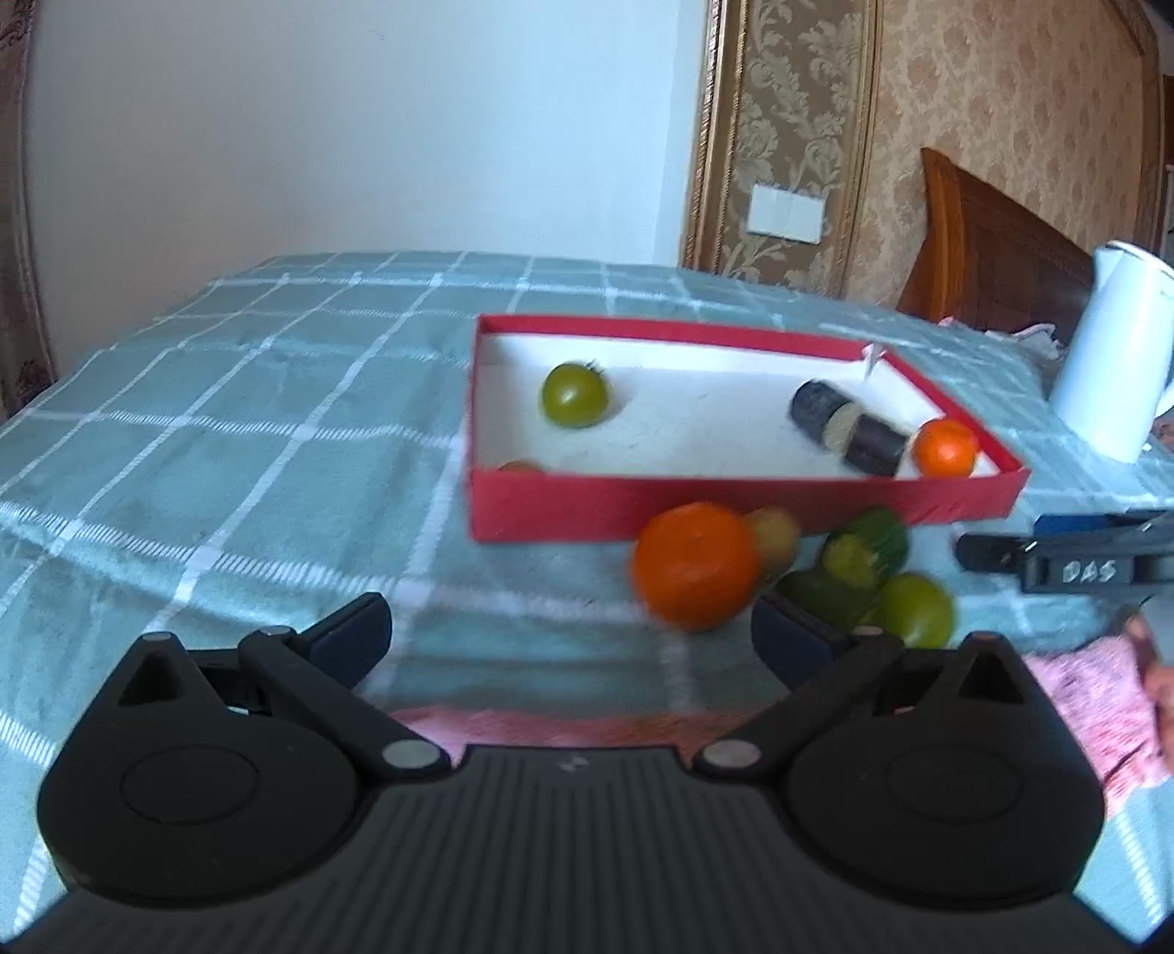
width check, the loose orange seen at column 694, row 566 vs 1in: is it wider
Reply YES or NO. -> YES.
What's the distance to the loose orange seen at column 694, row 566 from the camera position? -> 16.5cm.
